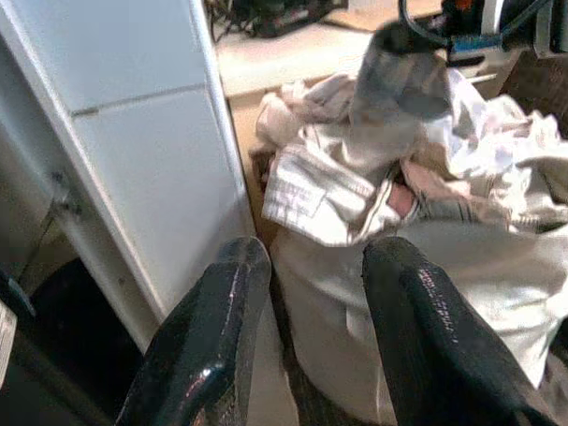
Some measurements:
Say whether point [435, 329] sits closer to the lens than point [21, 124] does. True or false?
True
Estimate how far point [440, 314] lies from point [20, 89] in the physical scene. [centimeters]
34.4
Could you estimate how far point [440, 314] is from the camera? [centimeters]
6.4
